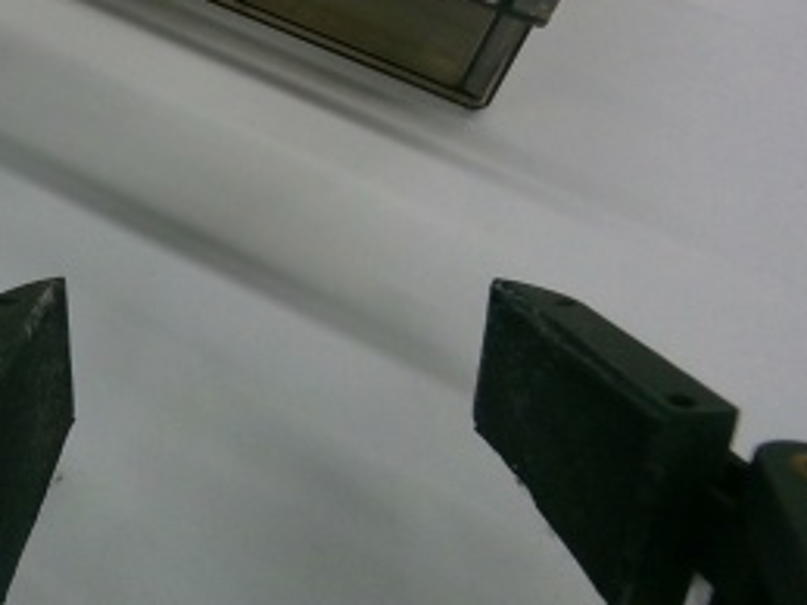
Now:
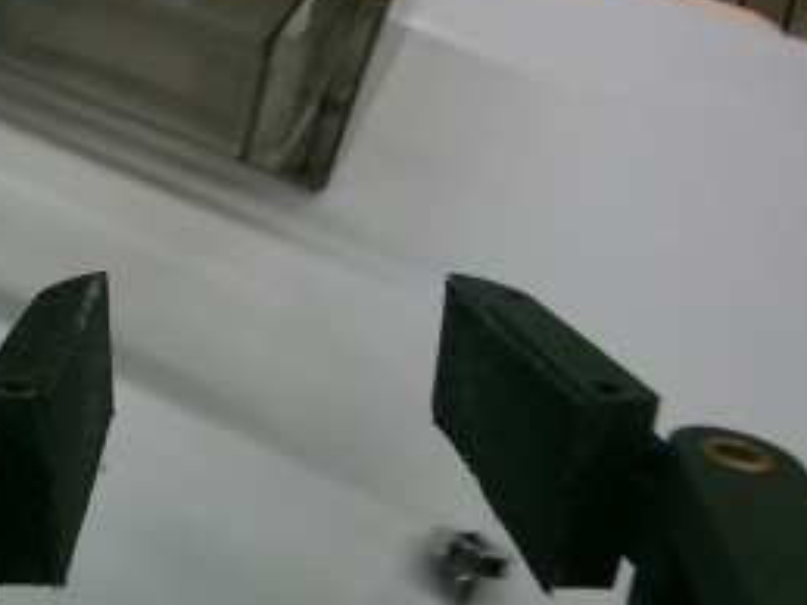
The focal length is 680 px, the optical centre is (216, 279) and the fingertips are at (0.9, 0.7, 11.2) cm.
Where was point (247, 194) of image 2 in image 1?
[397, 109]
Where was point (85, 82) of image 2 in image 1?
out of view
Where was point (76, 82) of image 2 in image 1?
out of view
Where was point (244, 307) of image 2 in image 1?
[407, 230]
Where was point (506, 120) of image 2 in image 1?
[673, 47]
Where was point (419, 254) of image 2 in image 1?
[591, 184]
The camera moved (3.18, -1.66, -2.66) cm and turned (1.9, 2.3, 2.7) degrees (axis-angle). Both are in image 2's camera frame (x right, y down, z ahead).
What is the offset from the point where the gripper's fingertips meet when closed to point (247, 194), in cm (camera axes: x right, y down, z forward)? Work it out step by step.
Match in image 1: (397, 109)
Lens distortion: small
Corrected for the turn = (397, 109) rotated by (-1.9, -2.3, -2.7) degrees = (359, 127)
Disparity in x = 359 - 247 = 112 px
Pixels from centre = 359 - 216 = 143 px
Depth = (focal length * move right - pixels from centre * move ahead) / disparity = (680 * 3.18 - 143 * (-2.66)) / 112 = (2162.4 - (-380.38)) / 112 = 2542.78 / 112 = 22.7 cm
Right of the camera = (x - centre x) * depth / focal length = (247 - 216) * 22.7 / 680 = 1.0 cm
Down from the camera = (y - centre y) * depth / focal length = (194 - 279) * 22.7 / 680 = -2.8 cm
Offset = (right, down, depth) - fingertips = (1.0, -2.8, 22.7) - (0.9, 0.7, 11.2) = (0.1, -3.5, 11.5) cm
Between the fingers? no
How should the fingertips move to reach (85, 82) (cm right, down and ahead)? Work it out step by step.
Match in image 1: out of view, so can't triangulate
Estimated depth ~ 23.7 cm
Right of the camera = (x - centre x) * depth / focal length = (85 - 216) * 23.7 / 680 = -4.6 cm
Down from the camera = (y - centre y) * depth / focal length = (82 - 279) * 23.7 / 680 = -6.9 cm
Offset = (right, down, depth) - fingertips = (-4.6, -6.9, 23.7) - (0.9, 0.7, 11.2) = (-5.5, -7.6, 12.5) cm
Between the fingers? no
